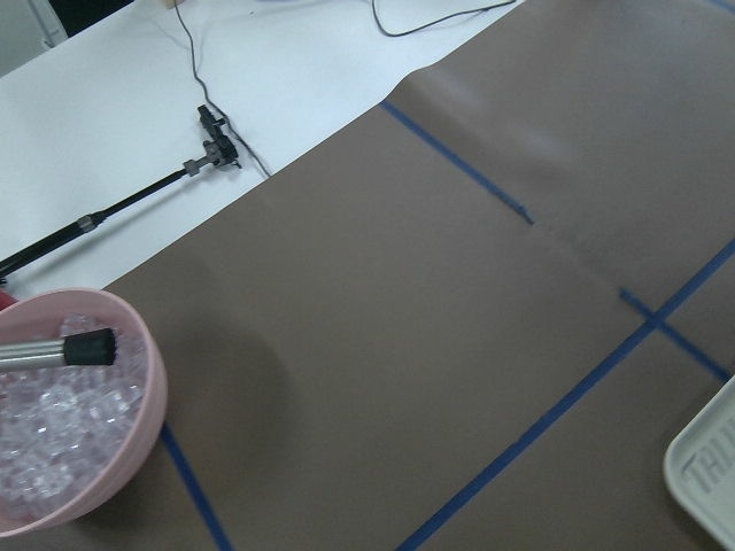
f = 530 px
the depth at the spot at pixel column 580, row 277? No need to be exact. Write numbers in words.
fifty-one centimetres
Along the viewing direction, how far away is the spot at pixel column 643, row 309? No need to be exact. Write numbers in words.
forty-nine centimetres
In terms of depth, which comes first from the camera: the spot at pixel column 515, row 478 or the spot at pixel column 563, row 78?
the spot at pixel column 515, row 478
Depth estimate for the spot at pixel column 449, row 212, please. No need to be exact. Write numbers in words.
fifty-seven centimetres
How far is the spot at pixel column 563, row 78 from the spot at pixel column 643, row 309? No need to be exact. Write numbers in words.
thirty-one centimetres
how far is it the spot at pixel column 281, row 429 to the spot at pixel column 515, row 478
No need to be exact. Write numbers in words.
twenty centimetres
